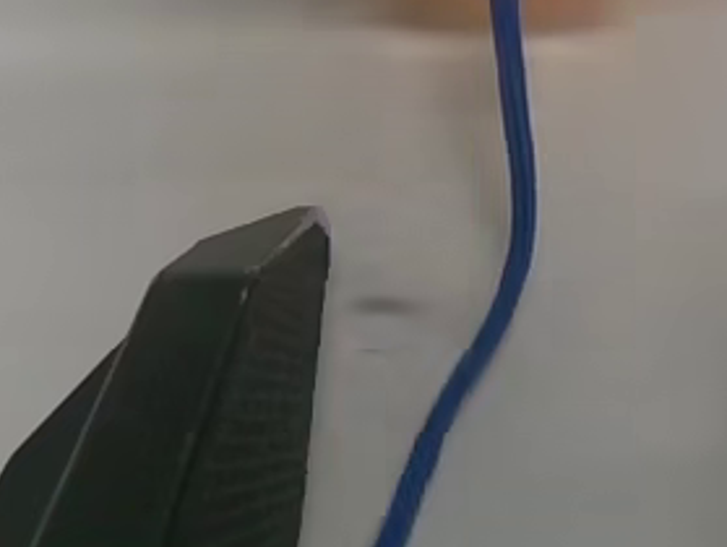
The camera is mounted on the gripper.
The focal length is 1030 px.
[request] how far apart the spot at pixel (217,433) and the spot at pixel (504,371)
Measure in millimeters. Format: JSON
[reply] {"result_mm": 39}
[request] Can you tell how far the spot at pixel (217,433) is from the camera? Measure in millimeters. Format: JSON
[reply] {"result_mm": 66}
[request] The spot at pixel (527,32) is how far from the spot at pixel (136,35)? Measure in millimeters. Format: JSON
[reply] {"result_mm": 49}
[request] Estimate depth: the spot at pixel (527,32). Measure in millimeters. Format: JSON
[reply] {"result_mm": 122}
